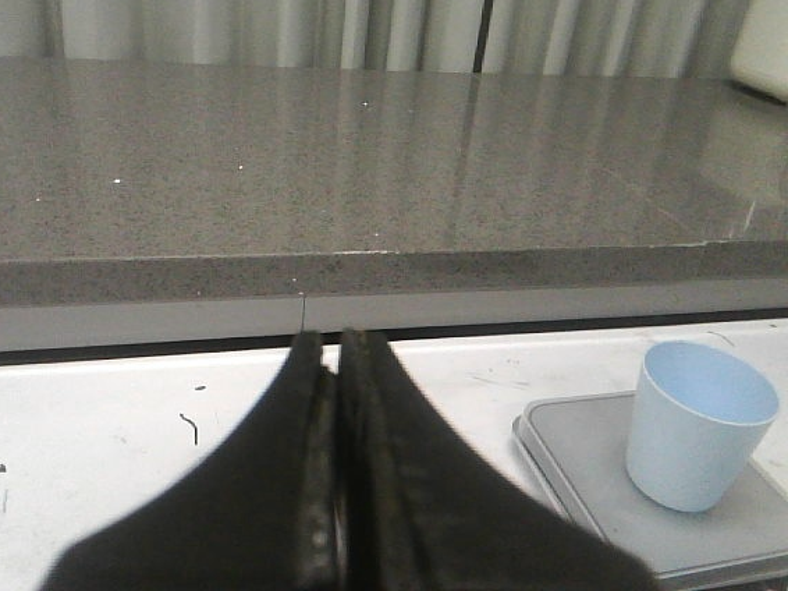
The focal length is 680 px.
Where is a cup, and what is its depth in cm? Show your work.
Pixel: (674, 459)
Edge pixels: (657, 500), (725, 352)
Apparent size = √((725 - 657)² + (500 - 352)²) = 163 px
Physical size ≈ 10.1 cm
Distance = focal length · physical size / apparent size = 680 · 10.1 / 163 = 42.1 cm
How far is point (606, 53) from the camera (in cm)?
124.8
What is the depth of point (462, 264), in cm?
59.2
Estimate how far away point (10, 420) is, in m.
0.496
